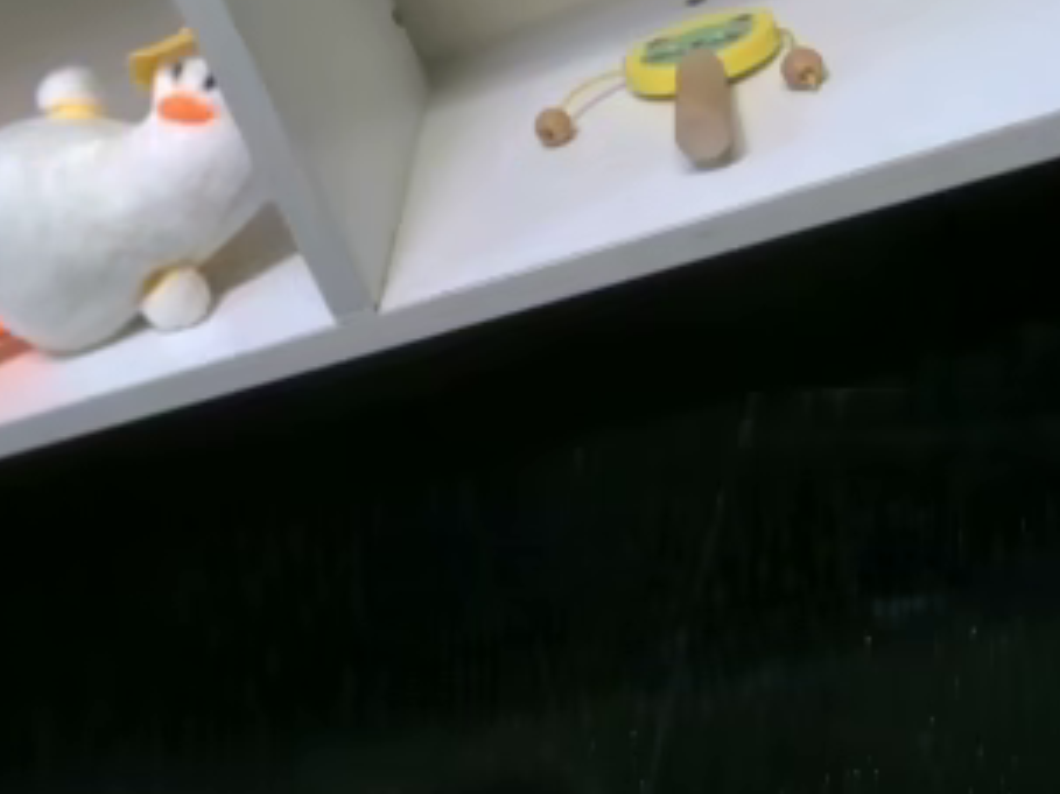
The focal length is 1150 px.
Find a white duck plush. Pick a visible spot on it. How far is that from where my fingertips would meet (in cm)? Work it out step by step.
Where the fingertips would meet: at (399, 600), depth ≈ 9.9 cm
White duck plush: at (96, 208), depth ≈ 34.9 cm
Ahead = object depth - fingertip depth = 34.9 - 9.9 = 25.0 cm
Right of the fingertips ≈ -9.2 cm
Down from the fingertips ≈ -4.3 cm
Total distance = √(ahead² + right² + down²) = √(25.0² + (-9.2)² + (-4.3)²) = 27.0 cm
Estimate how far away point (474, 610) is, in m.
0.338
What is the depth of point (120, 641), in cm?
39.3
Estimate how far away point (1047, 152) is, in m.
0.275
